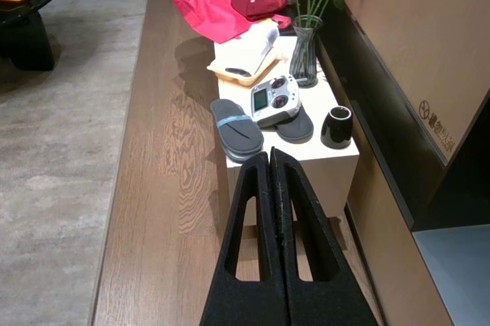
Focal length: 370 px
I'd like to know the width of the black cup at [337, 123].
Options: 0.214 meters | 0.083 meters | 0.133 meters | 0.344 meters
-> 0.083 meters
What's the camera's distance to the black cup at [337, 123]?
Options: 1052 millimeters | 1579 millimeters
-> 1052 millimeters
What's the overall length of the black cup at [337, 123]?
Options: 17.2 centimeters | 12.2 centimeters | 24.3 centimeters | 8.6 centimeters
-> 12.2 centimeters
